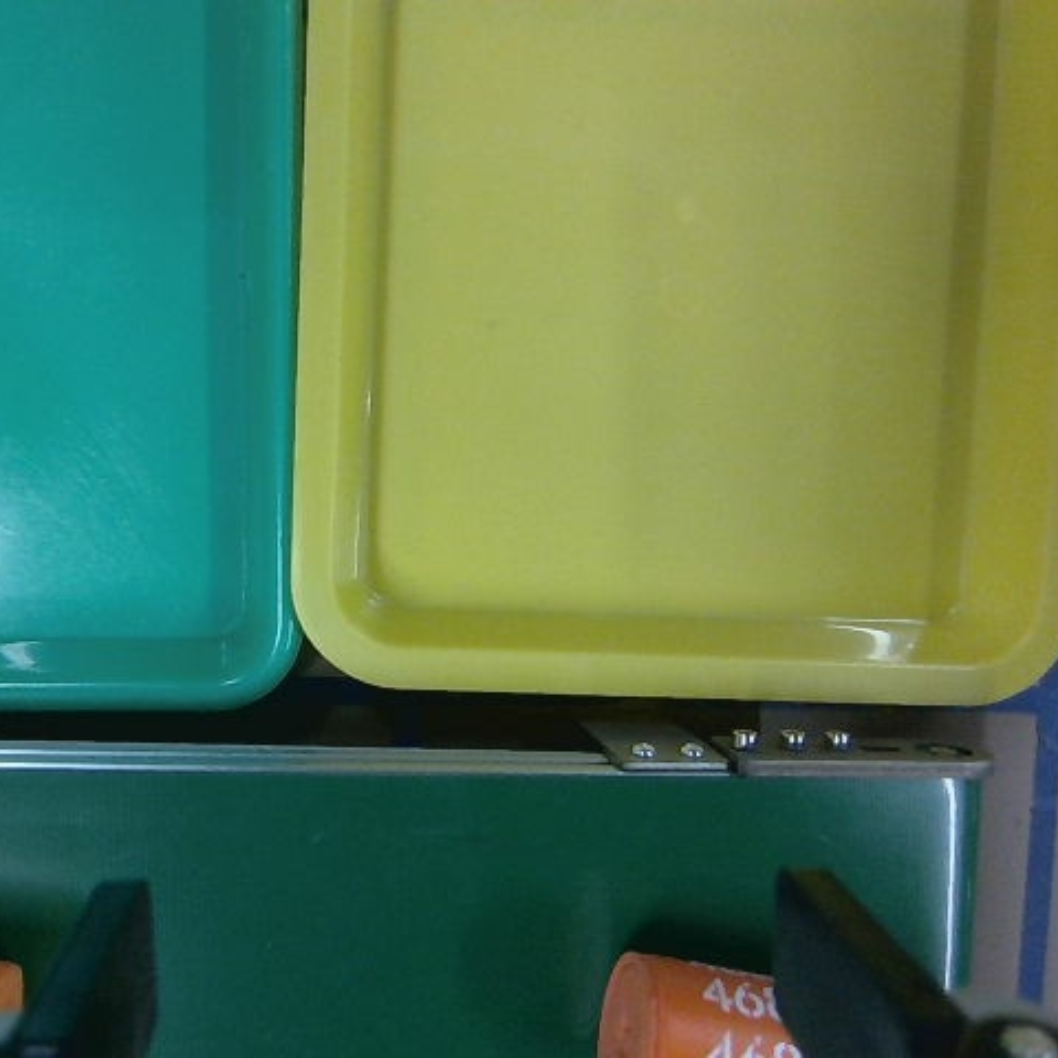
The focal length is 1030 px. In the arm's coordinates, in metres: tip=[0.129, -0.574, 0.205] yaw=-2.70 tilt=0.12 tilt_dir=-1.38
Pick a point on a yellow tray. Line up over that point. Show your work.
Yellow tray: pixel (693, 298)
Where the gripper would land: (401, 690)
Error right in the image ≈ 0.104 m
Error up in the image ≈ 0.136 m
Image right, in the arm's axes = (cos(yaw), sin(yaw)) = (cos(-2.70), sin(-2.70)) = (-0.904, -0.427)
Image up, in the arm's axes = (-sin(yaw), cos(yaw)) = (0.427, -0.904)
Move = error right × image right + error up × image up = 0.104 × (-0.904, -0.427) + 0.136 × (0.427, -0.904) = (-0.036, -0.167) m
Target = tip + move = (0.129, -0.574) + (-0.036, -0.167) = (0.093, -0.741) m
Length of the move = √((-0.036)² + (-0.167)²) = 0.171 m
Lined up before the move (within 0.02 m)? 0.171 ≥ 0.02, so no
